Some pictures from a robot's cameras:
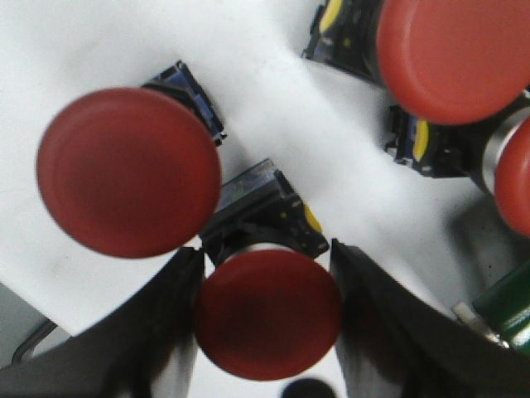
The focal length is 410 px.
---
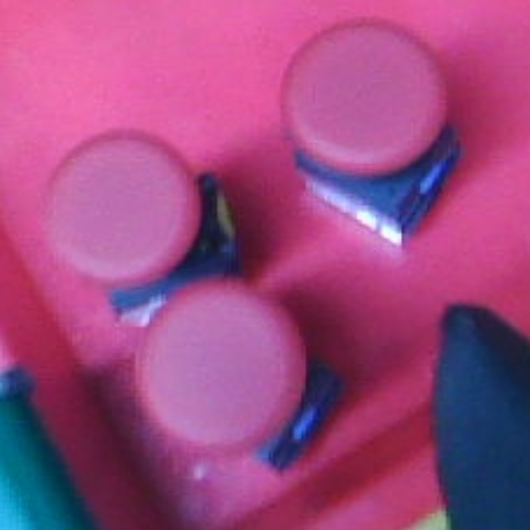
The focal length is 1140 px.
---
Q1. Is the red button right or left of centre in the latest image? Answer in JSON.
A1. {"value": "right"}

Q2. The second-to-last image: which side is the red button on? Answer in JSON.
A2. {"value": "left"}

